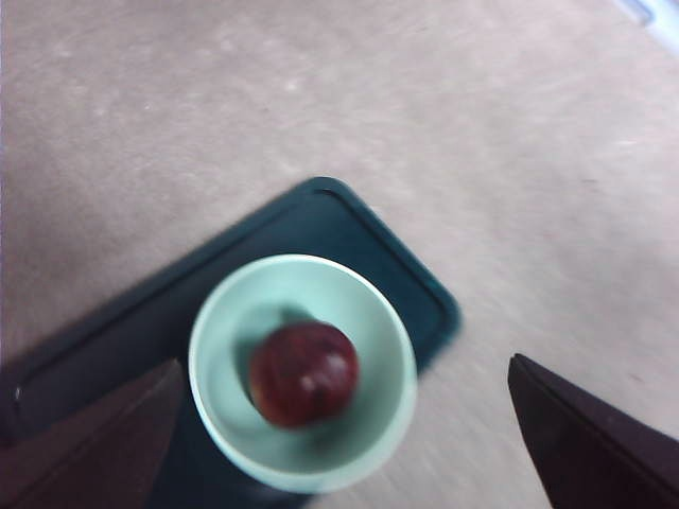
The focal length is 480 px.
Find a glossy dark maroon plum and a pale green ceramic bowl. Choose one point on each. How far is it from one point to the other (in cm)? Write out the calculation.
Glossy dark maroon plum: pixel (305, 366), depth ≈ 26.3 cm
Pale green ceramic bowl: pixel (272, 292), depth ≈ 30.0 cm
Offset across the image ≈ 4.4 cm
Depth offset = 30.0 - 26.3 = 3.7 cm
Total distance = √(offset across the image² + depth offset²) = √(4.4² + 3.7²) = 5.7 cm
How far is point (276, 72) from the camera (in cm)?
43.1
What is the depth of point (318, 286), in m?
0.305
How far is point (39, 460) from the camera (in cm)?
7.8
